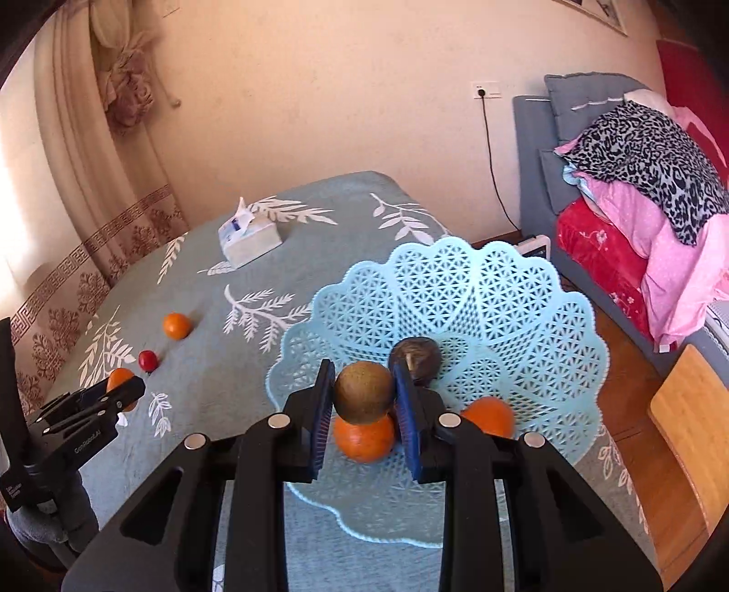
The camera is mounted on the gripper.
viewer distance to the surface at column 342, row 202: 51.0 cm
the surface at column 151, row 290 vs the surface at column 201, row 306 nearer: the surface at column 201, row 306
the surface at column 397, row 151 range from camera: 113.3 cm
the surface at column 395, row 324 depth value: 23.9 cm
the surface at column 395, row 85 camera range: 94.9 cm
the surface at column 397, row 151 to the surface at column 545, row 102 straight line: 85.7 cm
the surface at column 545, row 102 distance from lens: 91.5 cm
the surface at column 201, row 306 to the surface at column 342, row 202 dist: 31.4 cm
